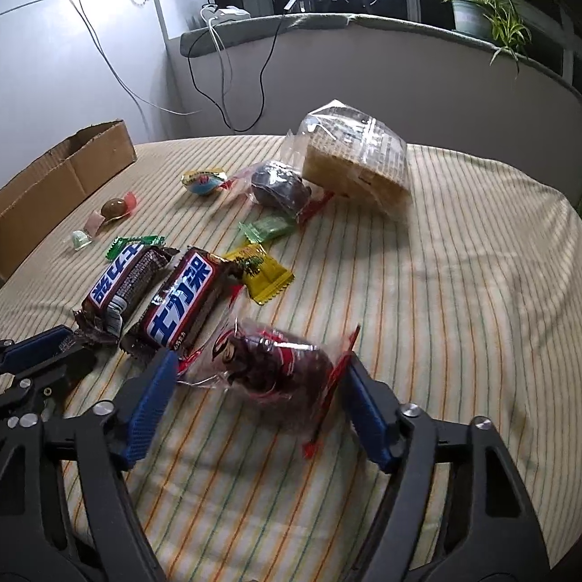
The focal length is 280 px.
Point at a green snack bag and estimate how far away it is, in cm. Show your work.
Pixel: (265, 229)
Edge pixels: (244, 234), (294, 222)
Apparent size = √((294 − 244)² + (234 − 222)²) = 51 px
Actual size ≈ 3.7 cm
Depth = focal length × actual size ÷ apparent size = 280 × 3.7 ÷ 51 = 20.3 cm
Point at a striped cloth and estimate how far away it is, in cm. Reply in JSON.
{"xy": [479, 304], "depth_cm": 12.4}
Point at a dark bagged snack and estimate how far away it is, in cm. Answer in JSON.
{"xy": [116, 293], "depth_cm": 15.1}
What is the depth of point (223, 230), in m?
0.204
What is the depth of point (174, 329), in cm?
13.2
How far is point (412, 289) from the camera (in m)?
0.141
